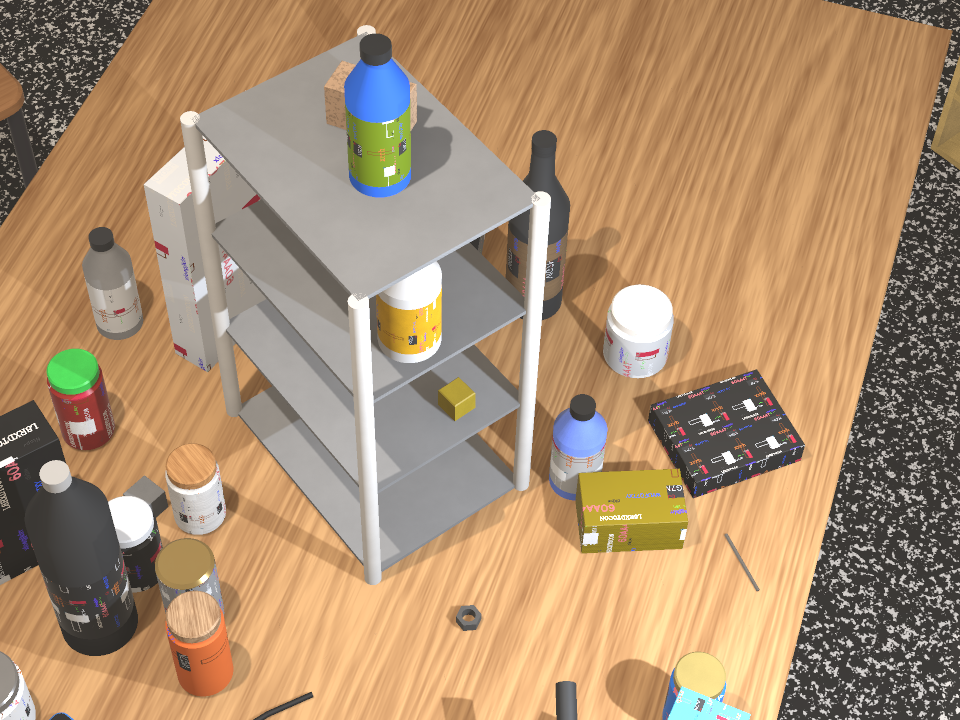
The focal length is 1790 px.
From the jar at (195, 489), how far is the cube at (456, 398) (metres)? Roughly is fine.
0.3 m
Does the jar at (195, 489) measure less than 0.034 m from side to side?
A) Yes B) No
B
